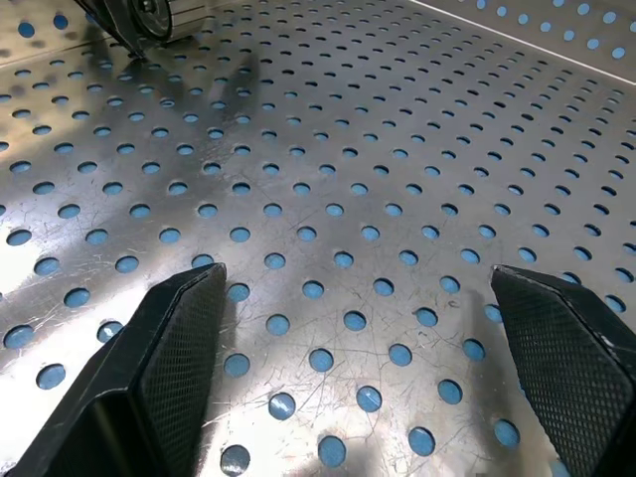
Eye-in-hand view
[INFO] depth diff the spot at x=237, y=281 - the spot at x=204, y=309: 1.2 inches
[INFO] measured depth of the spot at x=441, y=418: 3.8 inches
[INFO] the spot at x=551, y=358 camera range: 3.0 inches
